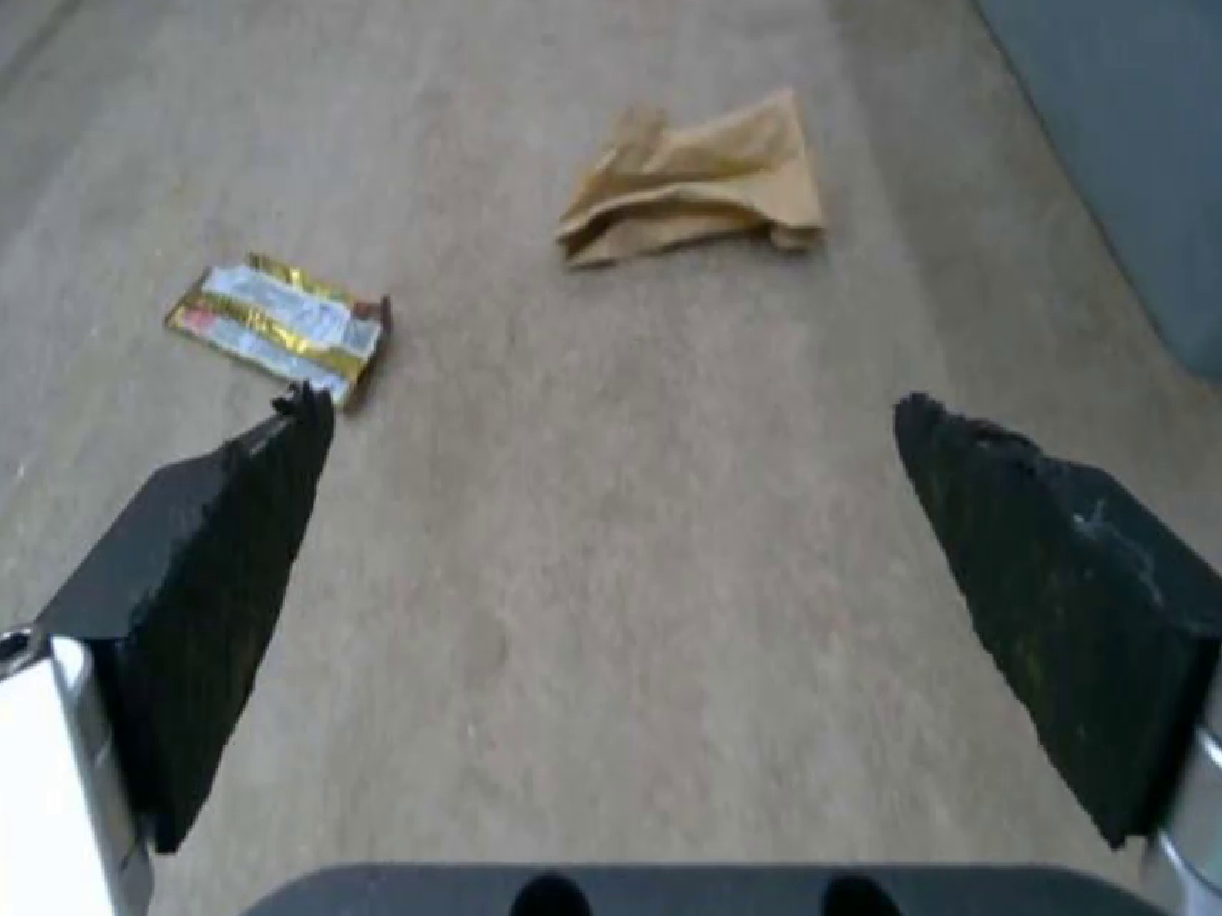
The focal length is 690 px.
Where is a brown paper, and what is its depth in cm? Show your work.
Position in the image: (731, 175)
Edges: (577, 194), (812, 167)
Apparent span = sqrt((812 - 577)^2 + (194 - 167)^2) = 237 px
Physical span ≈ 16.0 cm
Distance from the camera = focal length * physical span / apparent span = 690 * 16.0 / 237 = 46.6 cm
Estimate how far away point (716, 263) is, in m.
0.491
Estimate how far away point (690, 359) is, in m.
0.449
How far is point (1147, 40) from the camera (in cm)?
39.8
